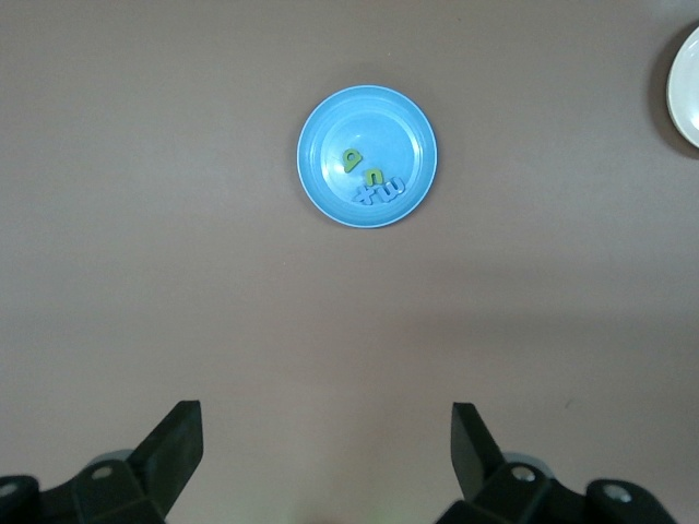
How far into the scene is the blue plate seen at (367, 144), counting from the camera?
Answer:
617 mm
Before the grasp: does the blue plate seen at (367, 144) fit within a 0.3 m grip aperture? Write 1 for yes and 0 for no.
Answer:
1
